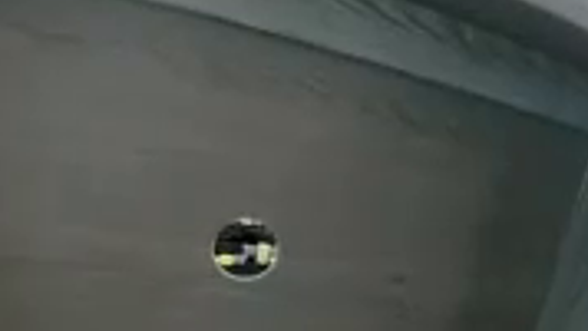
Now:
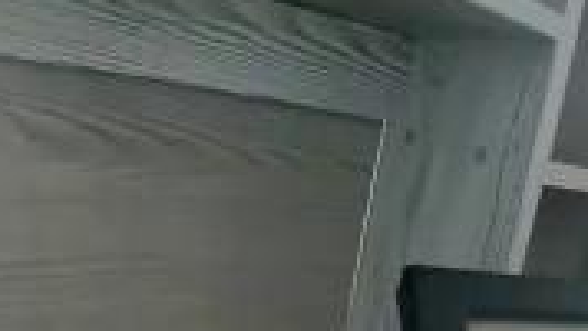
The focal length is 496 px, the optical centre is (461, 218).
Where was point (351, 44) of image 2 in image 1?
out of view
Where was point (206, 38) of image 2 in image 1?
[511, 73]
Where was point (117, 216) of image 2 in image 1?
[437, 175]
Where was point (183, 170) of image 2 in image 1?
[479, 152]
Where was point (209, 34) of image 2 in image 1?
[513, 72]
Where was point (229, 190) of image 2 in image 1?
[502, 168]
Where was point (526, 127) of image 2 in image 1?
out of view
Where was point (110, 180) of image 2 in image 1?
[438, 152]
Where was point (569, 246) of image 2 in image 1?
out of view
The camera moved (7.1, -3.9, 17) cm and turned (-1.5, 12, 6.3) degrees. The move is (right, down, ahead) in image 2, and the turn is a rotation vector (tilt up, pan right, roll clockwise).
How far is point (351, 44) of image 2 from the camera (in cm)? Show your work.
Same point in image 1: out of view, so can't triangulate
Depth by eye ≈ 27.3 cm
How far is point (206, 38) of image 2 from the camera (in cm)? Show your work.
Same point in image 1: (511, 73)
Lens distortion: too large to triangulate
Depth by eye ≈ 22.5 cm
